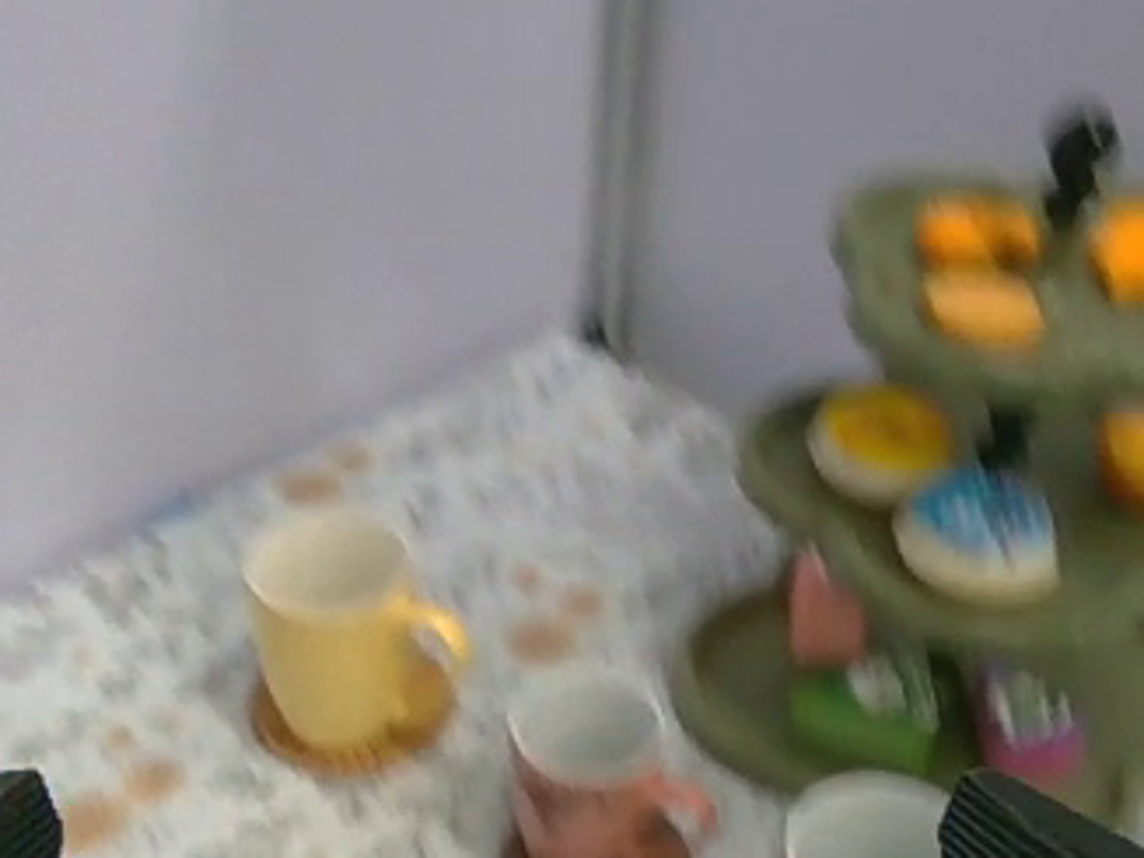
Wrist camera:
- Which way, right or left, is the wrong direction to pan the camera to centre the mug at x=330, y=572?
= right
- If someone accidentally deleted half the image and the mug survived, which half went, right or left?
= right
